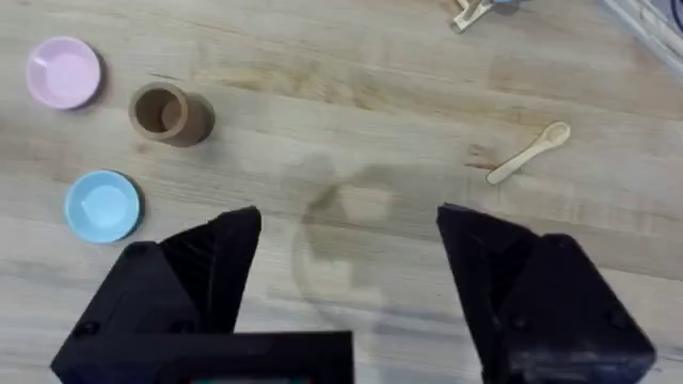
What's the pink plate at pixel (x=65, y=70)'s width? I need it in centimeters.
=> 7.9 centimeters
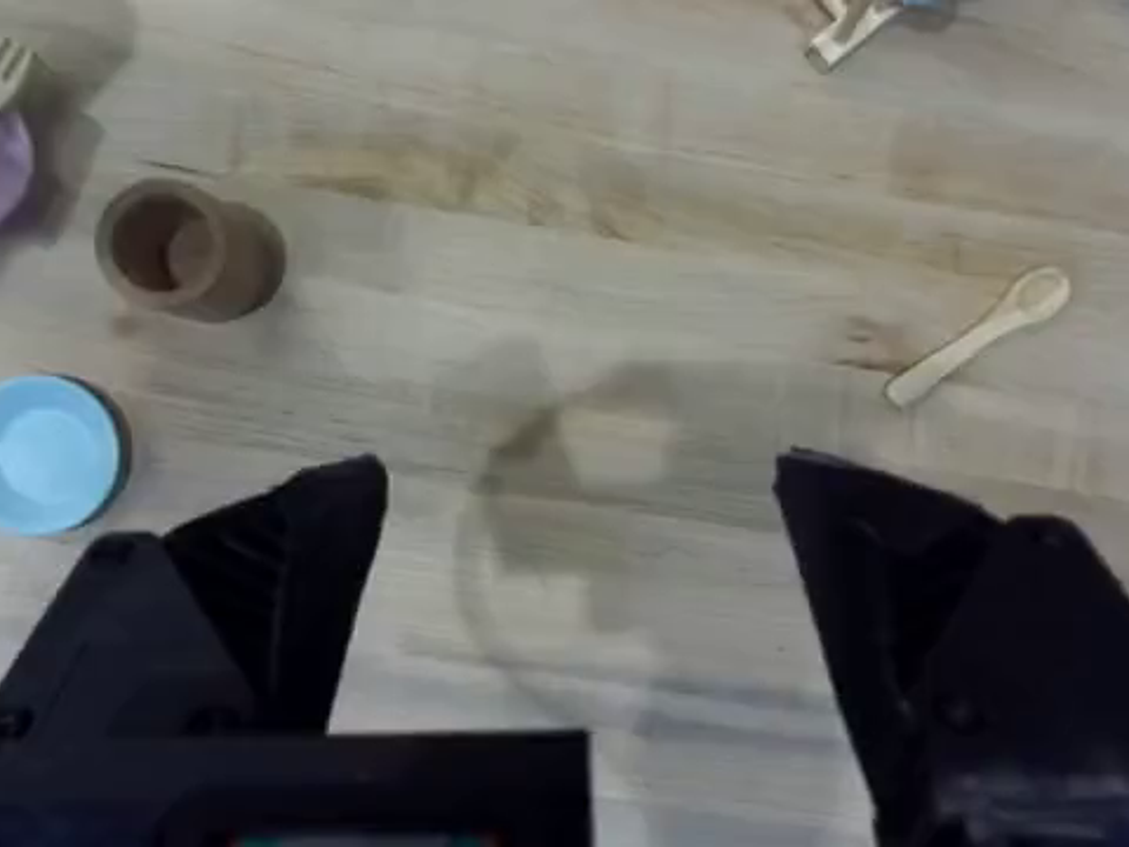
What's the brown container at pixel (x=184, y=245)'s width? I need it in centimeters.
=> 5.5 centimeters
